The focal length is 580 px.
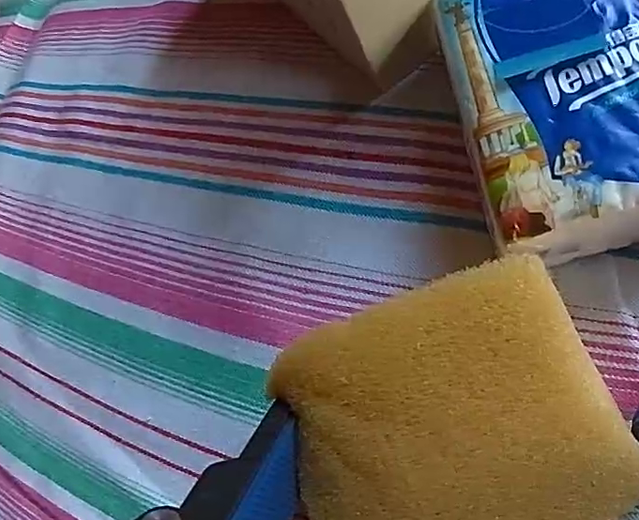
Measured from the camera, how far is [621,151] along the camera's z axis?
104 mm

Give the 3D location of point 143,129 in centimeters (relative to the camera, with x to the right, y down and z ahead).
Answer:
(-6.3, -4.4, 19.1)

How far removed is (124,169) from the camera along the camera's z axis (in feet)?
0.621

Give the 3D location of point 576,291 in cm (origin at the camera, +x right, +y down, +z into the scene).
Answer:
(5.9, 0.8, 12.4)

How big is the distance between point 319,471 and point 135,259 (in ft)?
0.323

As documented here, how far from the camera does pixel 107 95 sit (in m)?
0.204

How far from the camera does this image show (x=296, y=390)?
111mm

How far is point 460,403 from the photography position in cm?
9.7

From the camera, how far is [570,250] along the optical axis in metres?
0.116

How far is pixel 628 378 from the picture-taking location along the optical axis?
0.113 m

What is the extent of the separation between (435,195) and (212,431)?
0.086 m

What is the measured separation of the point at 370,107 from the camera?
160mm

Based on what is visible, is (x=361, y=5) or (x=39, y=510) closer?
(x=361, y=5)

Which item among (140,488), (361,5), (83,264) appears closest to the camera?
(361,5)

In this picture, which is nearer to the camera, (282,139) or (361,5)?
(361,5)

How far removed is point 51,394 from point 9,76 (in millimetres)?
170

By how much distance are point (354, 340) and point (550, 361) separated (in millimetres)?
36
